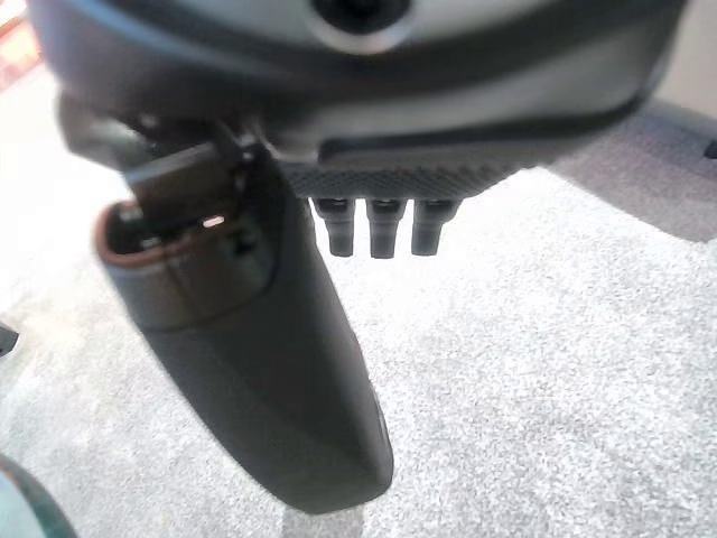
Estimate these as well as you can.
**How far does the spot at pixel column 454, row 399 lie from the point of view of this shot in centimeters?**
46.0 centimeters

**How far does the spot at pixel column 170, row 408 lie from the point of view of this shot in centimeters?**
58.0 centimeters

**How far does the spot at pixel column 541, row 521 lie from the point of view of this shot in centimeters?**
37.6 centimeters

**How far does the spot at pixel column 677, row 91 lie from the point of view of this shot in centimeters?**
46.1 centimeters

**How far does the spot at pixel column 622, row 391 lie from the point of view of this shot in centimeters?**
40.7 centimeters

**How far does the spot at pixel column 484, row 502 lie from the point of view of this shot in centimeters?**
39.9 centimeters

**If I'm looking through this camera, how far away is the spot at pixel column 528, row 167 in centimeters?**
6.7 centimeters

**Any idea how far the spot at pixel column 622, row 391 is from the spot at pixel column 677, row 91 in centimeters?**
41.5 centimeters

